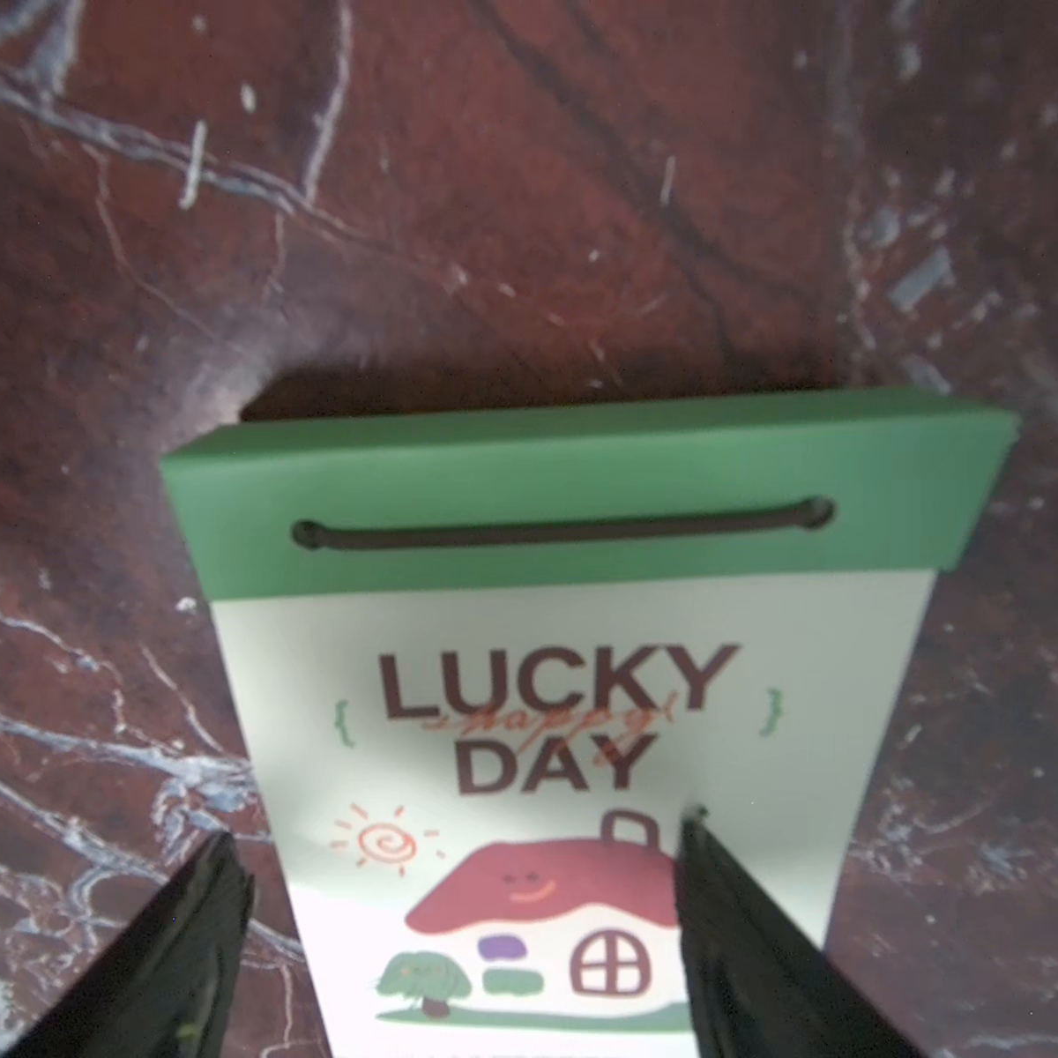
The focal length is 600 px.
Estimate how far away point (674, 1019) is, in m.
0.113
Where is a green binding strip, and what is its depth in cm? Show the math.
Position in the image: (900, 453)
Edge pixels: (176, 511), (996, 474)
Size in pixels = √((996 − 176)² + (511 − 474)²) = 821 px
True size ≈ 9.2 cm
Distance = focal length × true size ÷ size in pixels = 600 × 9.2 ÷ 821 = 6.7 cm
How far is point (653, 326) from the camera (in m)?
0.077
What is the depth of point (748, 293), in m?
0.075
